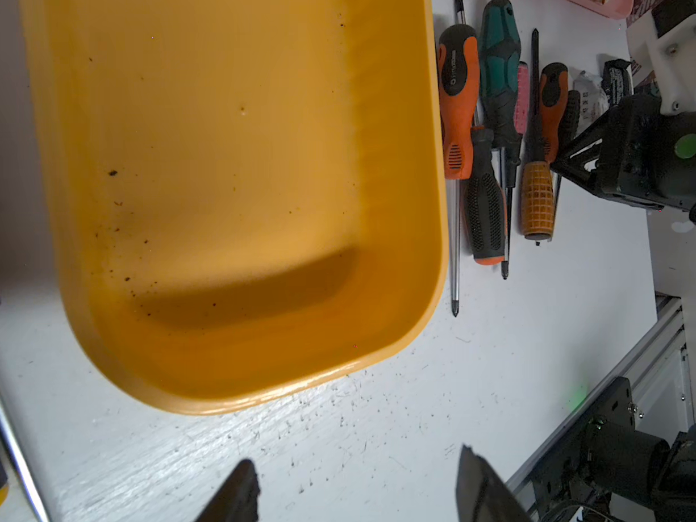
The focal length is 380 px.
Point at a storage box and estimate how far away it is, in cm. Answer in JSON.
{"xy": [230, 131], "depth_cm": 19.7}
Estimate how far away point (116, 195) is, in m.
0.17
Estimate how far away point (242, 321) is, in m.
0.20
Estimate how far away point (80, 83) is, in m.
0.16
